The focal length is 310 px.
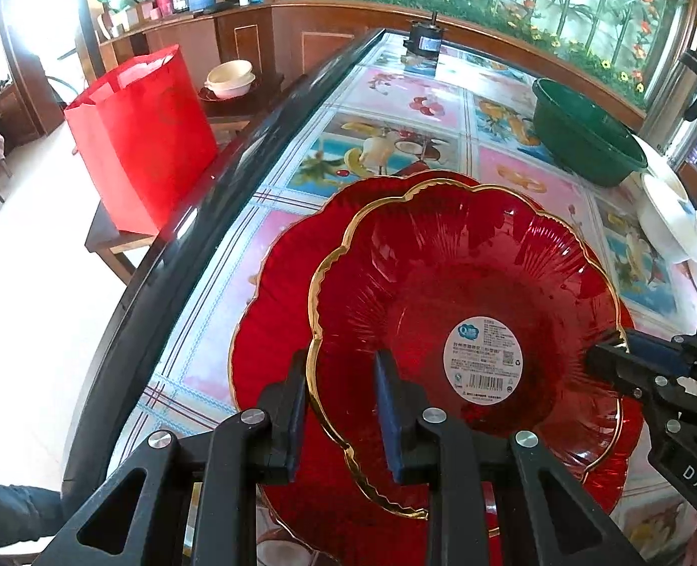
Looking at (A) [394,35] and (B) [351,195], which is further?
(A) [394,35]

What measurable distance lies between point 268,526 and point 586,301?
0.193 m

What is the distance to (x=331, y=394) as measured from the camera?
0.339 feet

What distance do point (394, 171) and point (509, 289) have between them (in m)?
0.129

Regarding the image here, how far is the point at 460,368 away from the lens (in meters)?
0.131

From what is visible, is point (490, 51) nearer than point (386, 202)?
No

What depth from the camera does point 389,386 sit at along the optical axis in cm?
9.3

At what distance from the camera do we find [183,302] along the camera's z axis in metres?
0.158

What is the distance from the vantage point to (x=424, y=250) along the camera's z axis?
0.149 metres

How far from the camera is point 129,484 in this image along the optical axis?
4.8 centimetres

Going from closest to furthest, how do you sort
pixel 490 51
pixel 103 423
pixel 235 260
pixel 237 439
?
pixel 237 439, pixel 103 423, pixel 235 260, pixel 490 51

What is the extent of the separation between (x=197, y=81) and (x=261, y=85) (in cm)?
55.4

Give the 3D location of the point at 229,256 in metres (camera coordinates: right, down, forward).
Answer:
(-0.072, -0.016, 0.177)

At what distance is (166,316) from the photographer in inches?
5.95

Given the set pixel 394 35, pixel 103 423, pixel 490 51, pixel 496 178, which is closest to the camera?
pixel 103 423

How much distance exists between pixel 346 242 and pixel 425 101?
0.889ft

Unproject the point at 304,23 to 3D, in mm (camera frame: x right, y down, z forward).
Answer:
(-171, -1074, 933)

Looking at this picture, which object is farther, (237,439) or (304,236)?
(304,236)

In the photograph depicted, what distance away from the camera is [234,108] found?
0.752 m

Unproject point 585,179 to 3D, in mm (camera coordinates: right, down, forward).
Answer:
(271, -118, 261)

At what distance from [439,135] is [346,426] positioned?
265 millimetres

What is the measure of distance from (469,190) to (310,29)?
1.311 metres

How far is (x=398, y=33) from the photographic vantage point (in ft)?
1.530
